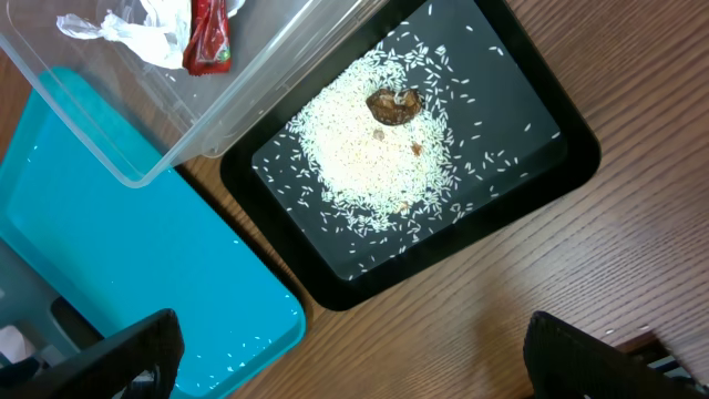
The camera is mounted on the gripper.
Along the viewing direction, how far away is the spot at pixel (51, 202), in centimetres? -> It's roughly 46.8 cm from the lens.
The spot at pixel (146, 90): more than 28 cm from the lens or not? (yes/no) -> Yes.
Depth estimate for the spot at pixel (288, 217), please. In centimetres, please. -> The depth is 37.4 cm.
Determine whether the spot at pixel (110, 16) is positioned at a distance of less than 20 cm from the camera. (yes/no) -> No.
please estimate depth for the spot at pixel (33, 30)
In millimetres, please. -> I'd estimate 292 mm.
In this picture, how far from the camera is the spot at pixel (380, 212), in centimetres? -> Roughly 34.4 cm.
